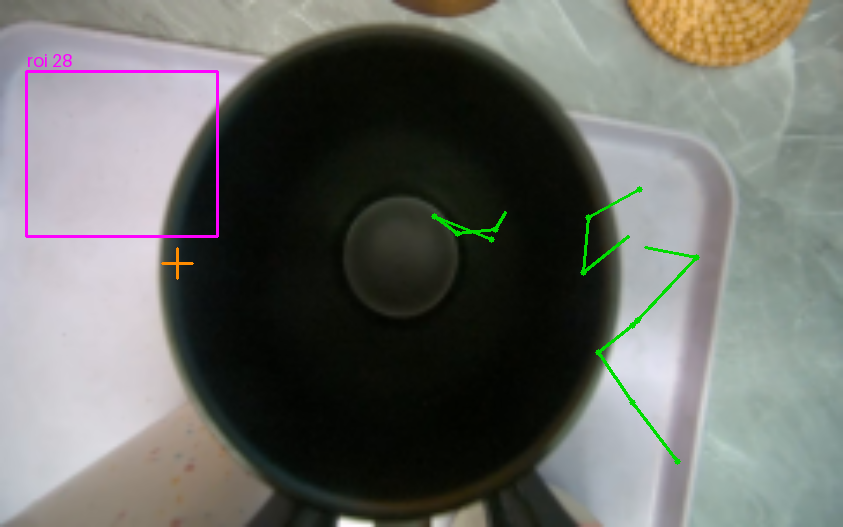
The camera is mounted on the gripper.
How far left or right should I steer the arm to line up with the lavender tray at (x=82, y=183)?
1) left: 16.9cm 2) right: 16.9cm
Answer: 1)
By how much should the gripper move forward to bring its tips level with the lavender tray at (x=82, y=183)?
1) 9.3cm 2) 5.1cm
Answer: 1)
